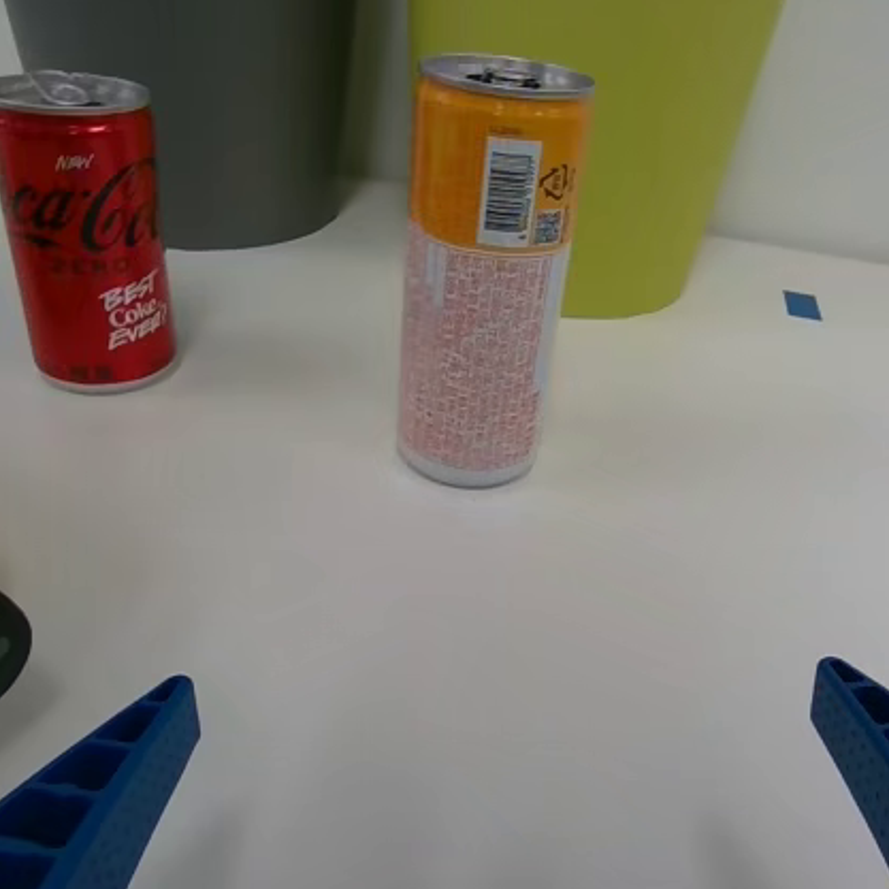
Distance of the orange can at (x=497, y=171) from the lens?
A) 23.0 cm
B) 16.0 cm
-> A
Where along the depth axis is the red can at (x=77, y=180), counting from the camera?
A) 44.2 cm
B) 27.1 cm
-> B
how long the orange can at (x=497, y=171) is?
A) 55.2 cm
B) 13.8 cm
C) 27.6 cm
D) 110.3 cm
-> B
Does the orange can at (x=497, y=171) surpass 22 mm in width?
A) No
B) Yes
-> B
